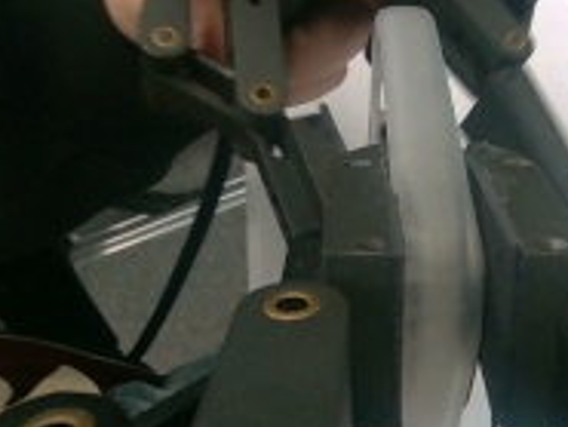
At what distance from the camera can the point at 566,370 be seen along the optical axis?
76 millimetres

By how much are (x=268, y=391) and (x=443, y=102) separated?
67mm

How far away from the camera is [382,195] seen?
0.300ft

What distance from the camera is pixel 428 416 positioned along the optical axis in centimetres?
9.5

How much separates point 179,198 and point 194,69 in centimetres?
144.4

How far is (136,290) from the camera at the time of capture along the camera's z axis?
5.138 feet

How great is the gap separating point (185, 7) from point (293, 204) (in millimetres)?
51

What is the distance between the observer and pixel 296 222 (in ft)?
0.435

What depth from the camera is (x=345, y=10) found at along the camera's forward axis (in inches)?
7.83

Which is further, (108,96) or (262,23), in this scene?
(108,96)

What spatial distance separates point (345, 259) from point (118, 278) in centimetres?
160.2

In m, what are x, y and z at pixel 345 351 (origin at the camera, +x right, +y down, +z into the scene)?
(0.006, 0.014, 0.068)

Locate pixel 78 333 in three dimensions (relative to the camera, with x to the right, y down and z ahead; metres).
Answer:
(-0.155, 0.093, 0.541)

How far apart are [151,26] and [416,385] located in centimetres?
9.5

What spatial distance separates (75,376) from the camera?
41.9 centimetres

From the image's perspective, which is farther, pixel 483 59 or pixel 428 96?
pixel 483 59

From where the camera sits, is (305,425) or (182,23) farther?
(182,23)

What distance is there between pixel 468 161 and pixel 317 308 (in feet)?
0.137

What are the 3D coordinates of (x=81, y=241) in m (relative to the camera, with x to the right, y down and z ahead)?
(-0.494, 0.069, 1.749)

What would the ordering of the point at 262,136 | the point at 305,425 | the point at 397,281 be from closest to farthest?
the point at 305,425
the point at 397,281
the point at 262,136

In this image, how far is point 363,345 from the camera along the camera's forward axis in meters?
0.081

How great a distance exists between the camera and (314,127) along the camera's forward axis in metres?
0.137

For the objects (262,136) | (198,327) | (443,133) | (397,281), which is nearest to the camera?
(397,281)
